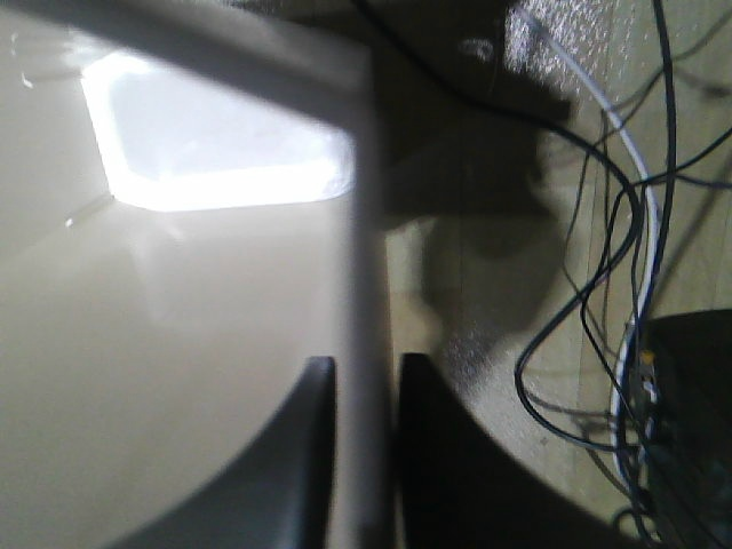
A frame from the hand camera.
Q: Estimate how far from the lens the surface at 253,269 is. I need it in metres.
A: about 0.440 metres
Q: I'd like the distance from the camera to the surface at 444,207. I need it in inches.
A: about 23.5 inches
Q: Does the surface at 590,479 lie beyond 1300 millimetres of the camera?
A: no
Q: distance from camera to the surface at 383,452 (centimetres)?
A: about 10.5 centimetres
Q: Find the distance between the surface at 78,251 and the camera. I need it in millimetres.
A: about 469 millimetres
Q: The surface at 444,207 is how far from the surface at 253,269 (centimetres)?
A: about 23.9 centimetres
